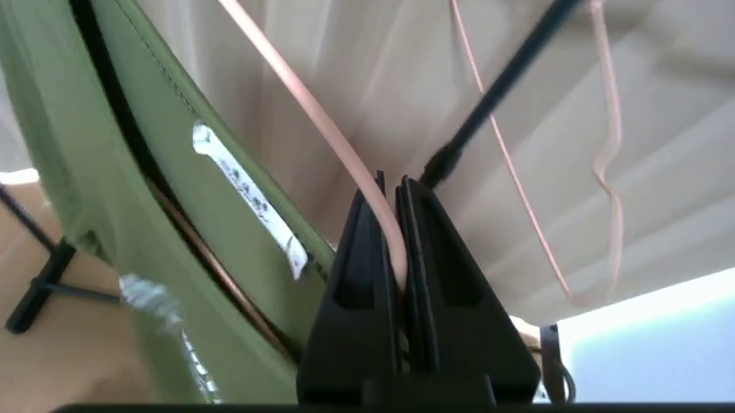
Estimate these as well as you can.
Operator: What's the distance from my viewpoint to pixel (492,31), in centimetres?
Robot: 53.9 cm
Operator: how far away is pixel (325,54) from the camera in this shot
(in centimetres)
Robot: 59.7 cm
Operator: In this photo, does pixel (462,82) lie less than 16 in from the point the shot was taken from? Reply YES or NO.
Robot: NO
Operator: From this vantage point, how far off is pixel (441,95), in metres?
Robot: 0.636 m
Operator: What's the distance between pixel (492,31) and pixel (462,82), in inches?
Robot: 3.5 in
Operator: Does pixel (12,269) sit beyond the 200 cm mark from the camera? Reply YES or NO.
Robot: NO
